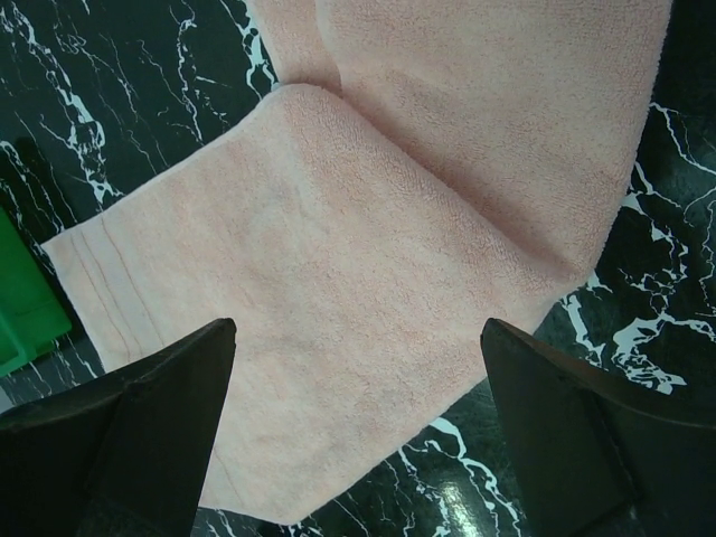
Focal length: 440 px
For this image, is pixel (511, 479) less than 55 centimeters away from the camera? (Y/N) Y
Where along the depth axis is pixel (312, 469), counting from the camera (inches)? 15.3 inches
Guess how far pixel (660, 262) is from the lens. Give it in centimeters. 21.4 centimeters
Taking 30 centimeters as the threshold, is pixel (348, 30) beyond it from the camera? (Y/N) N
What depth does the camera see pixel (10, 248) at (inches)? 19.0 inches
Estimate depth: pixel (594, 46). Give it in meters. 0.183 meters
